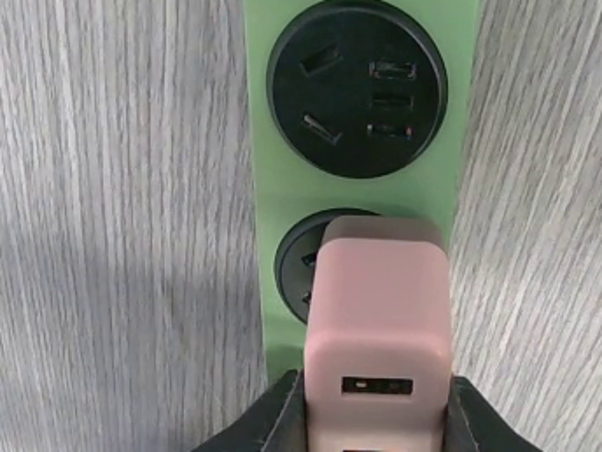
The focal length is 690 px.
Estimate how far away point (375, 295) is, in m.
0.128
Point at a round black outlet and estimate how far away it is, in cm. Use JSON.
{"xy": [356, 70], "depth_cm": 13.4}
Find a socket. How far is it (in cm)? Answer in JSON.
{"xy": [296, 251], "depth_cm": 15.9}
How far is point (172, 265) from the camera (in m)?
0.211
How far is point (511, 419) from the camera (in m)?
0.227
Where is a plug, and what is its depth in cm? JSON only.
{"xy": [378, 324], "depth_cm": 12.2}
